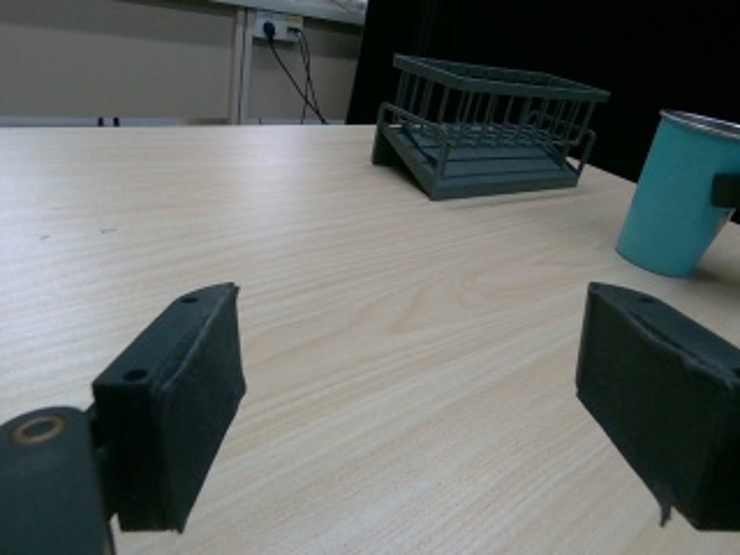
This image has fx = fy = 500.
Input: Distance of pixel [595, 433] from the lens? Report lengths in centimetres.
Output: Depth: 22.6 centimetres.
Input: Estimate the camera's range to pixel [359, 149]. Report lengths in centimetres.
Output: 54.7 centimetres.
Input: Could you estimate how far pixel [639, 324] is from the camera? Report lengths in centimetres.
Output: I'd say 8.4 centimetres.
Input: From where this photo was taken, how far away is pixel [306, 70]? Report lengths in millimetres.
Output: Its depth is about 1737 millimetres.
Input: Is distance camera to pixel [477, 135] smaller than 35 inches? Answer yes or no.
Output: Yes.
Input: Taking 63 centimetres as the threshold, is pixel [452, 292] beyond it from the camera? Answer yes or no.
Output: No.
